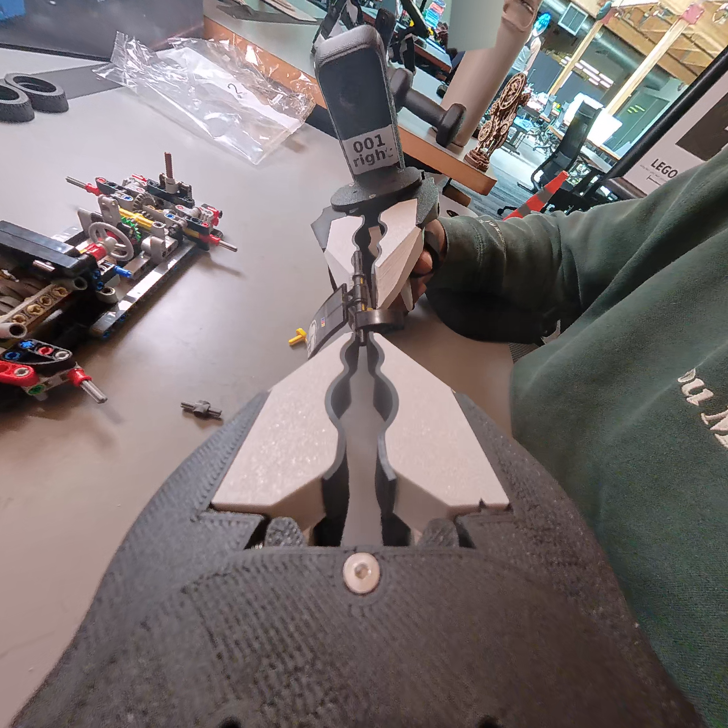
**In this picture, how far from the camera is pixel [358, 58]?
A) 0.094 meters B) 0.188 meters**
B

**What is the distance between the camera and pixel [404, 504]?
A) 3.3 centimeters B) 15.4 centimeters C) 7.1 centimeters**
C

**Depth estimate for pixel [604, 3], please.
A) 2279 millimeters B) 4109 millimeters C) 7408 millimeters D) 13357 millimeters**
B

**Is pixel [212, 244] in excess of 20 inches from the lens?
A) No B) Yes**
A

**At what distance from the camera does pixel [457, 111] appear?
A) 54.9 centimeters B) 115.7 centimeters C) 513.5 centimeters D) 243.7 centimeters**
A

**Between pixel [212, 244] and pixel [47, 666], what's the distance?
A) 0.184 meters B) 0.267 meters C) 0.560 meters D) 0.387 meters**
B

